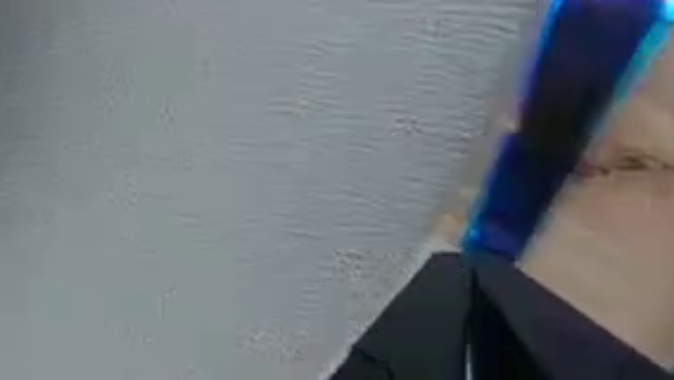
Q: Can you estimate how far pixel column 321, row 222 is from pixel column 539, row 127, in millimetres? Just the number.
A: 42
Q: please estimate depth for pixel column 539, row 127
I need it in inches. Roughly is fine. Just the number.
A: 5
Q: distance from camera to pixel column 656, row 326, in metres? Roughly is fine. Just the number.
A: 0.13
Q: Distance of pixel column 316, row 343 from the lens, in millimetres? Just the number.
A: 145
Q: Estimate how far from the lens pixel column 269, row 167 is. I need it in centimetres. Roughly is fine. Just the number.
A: 14
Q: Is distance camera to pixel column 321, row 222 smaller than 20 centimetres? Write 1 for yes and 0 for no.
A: 1
